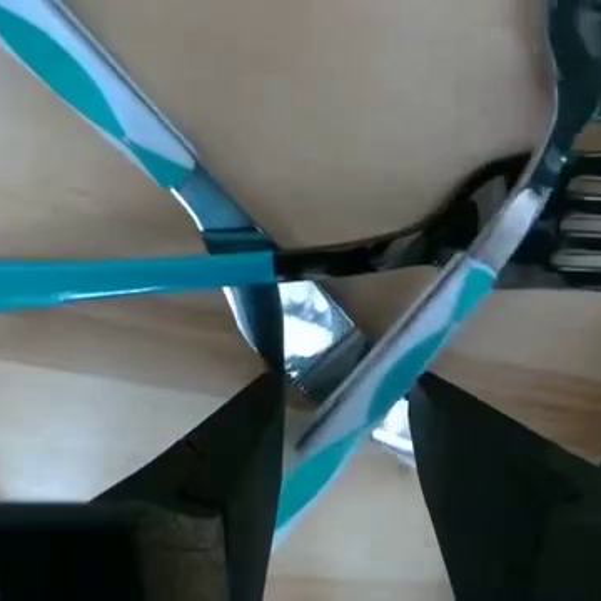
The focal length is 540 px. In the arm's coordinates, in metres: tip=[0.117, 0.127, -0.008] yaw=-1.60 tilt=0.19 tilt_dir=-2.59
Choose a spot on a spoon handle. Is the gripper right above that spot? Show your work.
Spoon handle: pixel (391, 361)
Spot straight below the gripper: (351, 394)
Gap right in the image ≈ 0.006 m
Gap up in the image ≈ 0.013 m
Image right, in the arm's axes = (cos(yaw), sin(yaw)) = (cos(-1.60), sin(-1.60)) = (-0.029, -1.000)
Image up, in the arm's axes = (-sin(yaw), cos(yaw)) = (1.000, -0.029)
Move = gap right * image right + gap up * image up = 0.006 * (-0.029, -1.000) + 0.013 * (1.000, -0.029) = (0.013, -0.006) m
New position = tip + move = (0.117, 0.127) + (0.013, -0.006) = (0.130, 0.121) m
Distance to move = sqrt(0.013^2 + (-0.006)^2) = 0.014 m
Lined up (within 0.02 m)? 0.014 < 0.02, so yes
